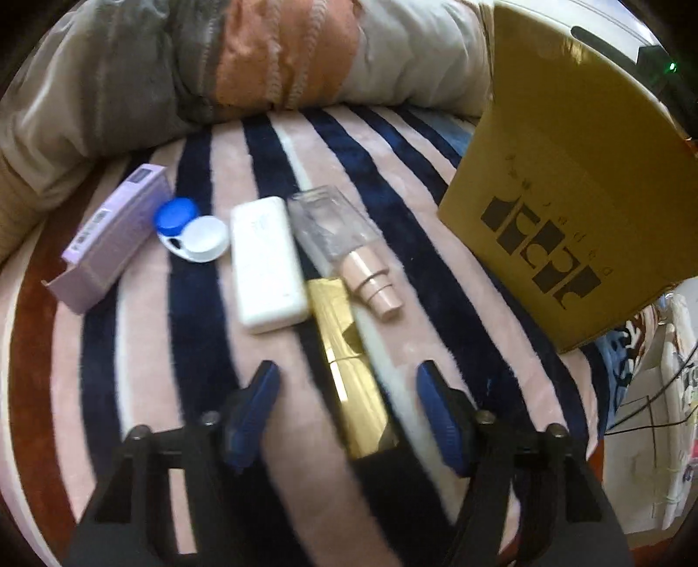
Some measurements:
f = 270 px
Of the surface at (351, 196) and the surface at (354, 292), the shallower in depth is the surface at (354, 292).
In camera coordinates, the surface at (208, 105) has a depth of 20.4 centimetres.
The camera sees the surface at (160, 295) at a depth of 12.8 centimetres.
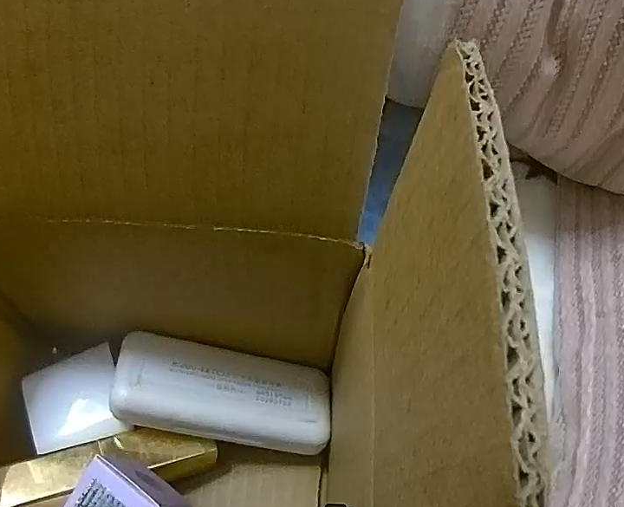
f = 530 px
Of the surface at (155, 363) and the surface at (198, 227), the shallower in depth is the surface at (198, 227).
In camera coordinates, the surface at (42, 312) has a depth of 18.7 centimetres.
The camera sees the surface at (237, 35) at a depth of 11.0 centimetres.
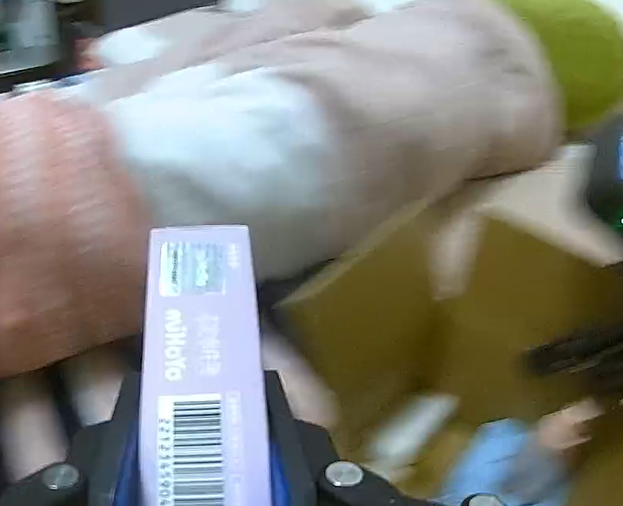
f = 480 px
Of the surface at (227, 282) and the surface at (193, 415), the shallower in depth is the surface at (193, 415).
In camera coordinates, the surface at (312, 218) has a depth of 36.7 centimetres.
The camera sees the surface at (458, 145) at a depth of 43.9 centimetres.
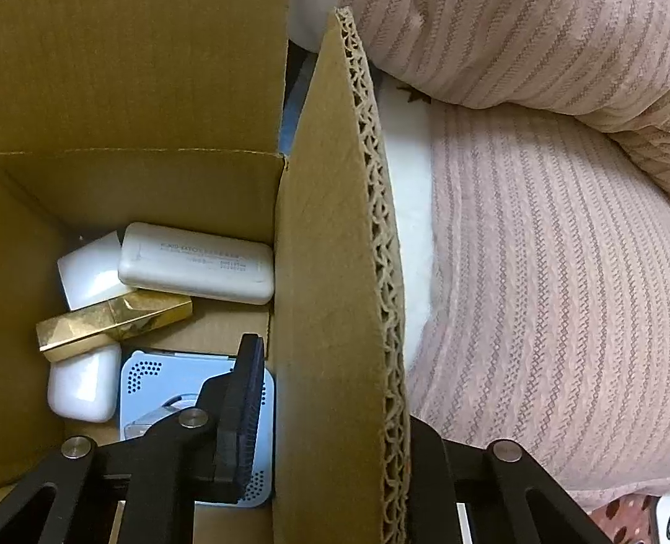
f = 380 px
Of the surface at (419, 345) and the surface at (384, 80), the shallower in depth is the surface at (419, 345).
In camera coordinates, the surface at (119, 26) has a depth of 8.6 centimetres.
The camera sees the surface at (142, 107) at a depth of 11.3 centimetres.
